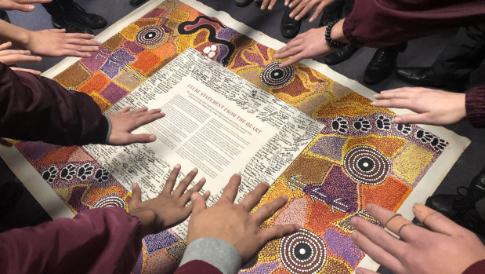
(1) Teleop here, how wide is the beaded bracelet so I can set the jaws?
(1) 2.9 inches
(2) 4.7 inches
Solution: 1
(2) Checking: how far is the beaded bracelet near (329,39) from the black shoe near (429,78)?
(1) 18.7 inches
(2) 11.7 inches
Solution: 1
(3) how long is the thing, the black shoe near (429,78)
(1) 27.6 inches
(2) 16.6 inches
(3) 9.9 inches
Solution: 3
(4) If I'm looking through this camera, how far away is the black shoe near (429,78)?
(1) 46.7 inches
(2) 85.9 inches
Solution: 1
